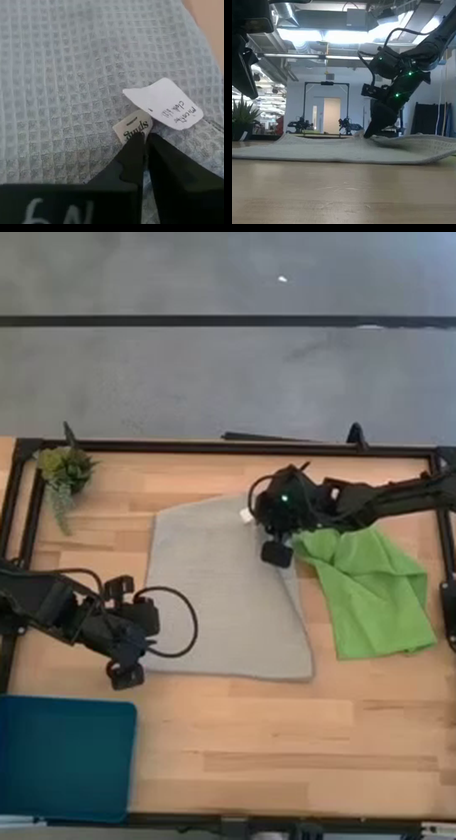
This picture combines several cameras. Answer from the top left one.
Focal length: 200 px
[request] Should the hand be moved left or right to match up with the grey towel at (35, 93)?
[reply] left
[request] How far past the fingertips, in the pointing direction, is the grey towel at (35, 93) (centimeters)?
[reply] 2.3 cm
